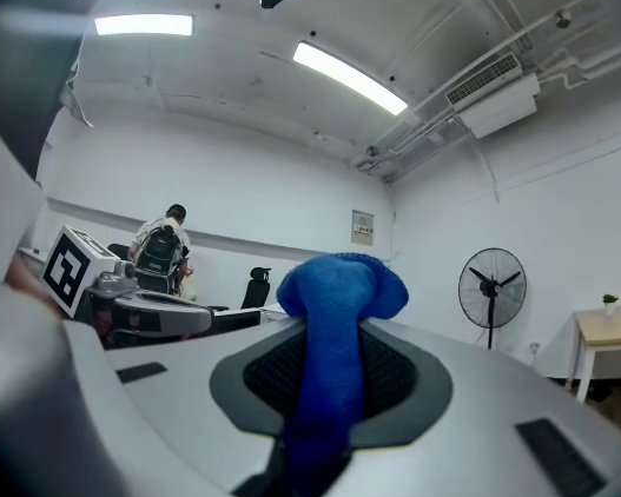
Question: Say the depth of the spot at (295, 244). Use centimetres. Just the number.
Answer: 244.6

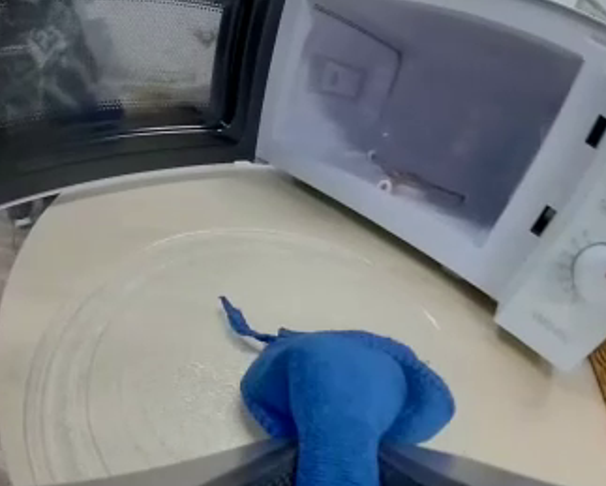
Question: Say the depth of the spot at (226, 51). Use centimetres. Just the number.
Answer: 29.8

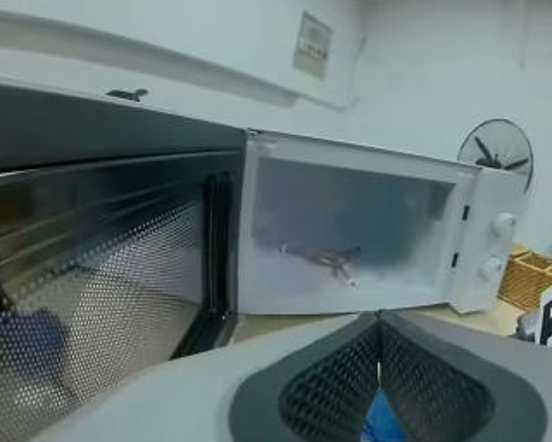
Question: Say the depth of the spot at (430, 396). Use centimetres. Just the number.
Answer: 6.6

